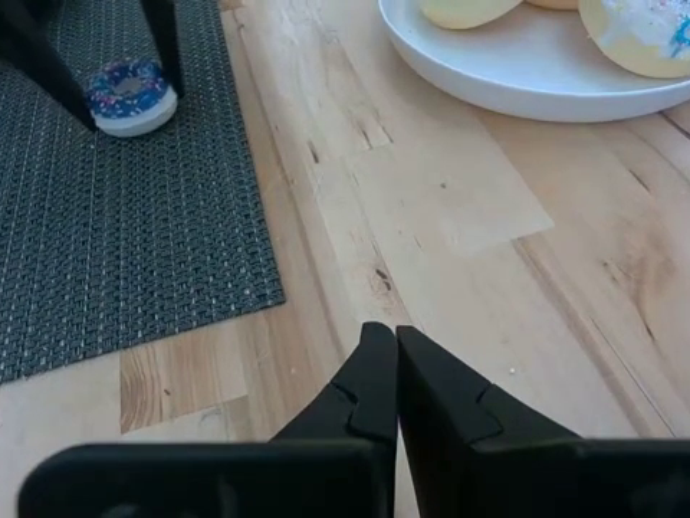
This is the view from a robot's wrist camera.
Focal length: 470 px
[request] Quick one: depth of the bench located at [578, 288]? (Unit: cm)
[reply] 16.8 cm.
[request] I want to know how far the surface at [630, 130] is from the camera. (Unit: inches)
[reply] 8.3 in.
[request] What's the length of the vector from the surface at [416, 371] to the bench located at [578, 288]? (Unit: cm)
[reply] 11.2 cm.
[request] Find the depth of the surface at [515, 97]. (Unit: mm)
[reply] 207 mm.
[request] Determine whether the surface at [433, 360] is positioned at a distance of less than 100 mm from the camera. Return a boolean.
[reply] True
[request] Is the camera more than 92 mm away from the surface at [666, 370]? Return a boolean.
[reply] True
